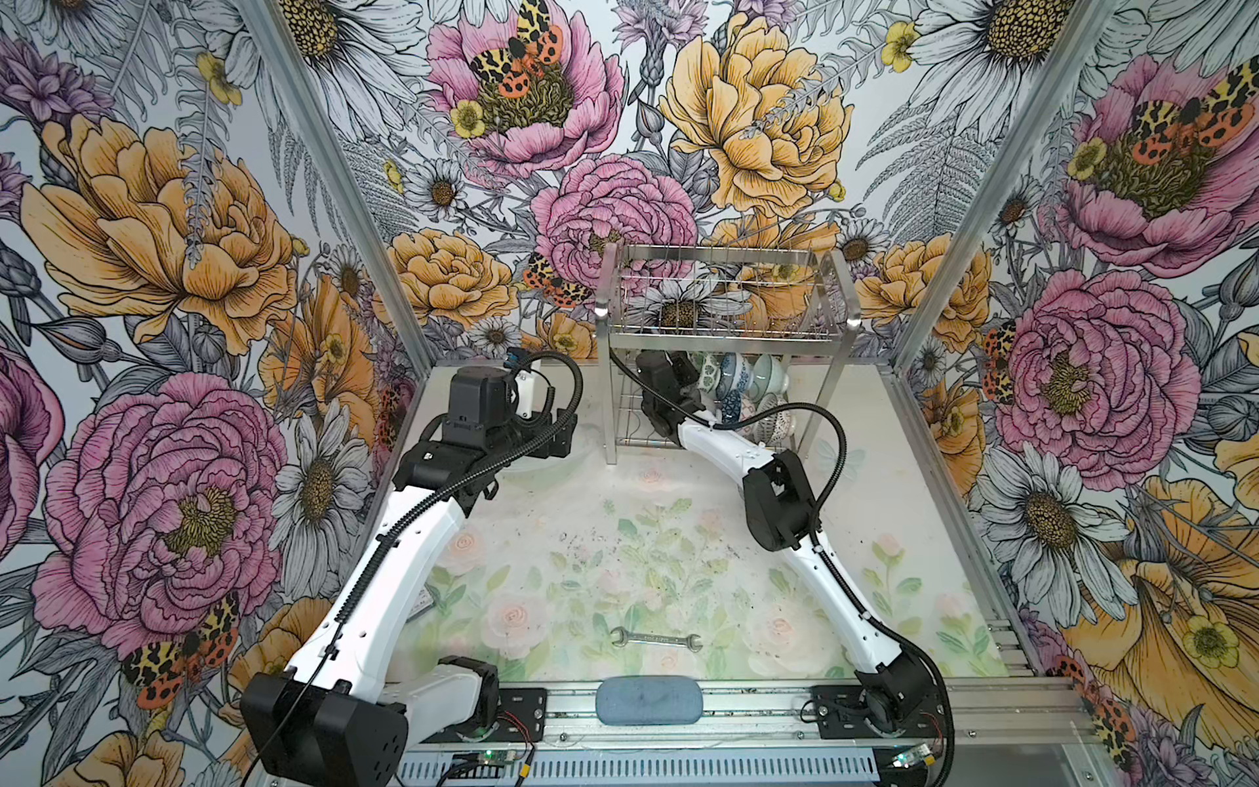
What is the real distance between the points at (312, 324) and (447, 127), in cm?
40.5
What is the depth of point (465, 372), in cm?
56.6
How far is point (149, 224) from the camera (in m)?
0.562
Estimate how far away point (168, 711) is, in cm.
58.6
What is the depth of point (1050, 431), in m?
0.830
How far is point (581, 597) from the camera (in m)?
0.867
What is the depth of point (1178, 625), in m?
0.639
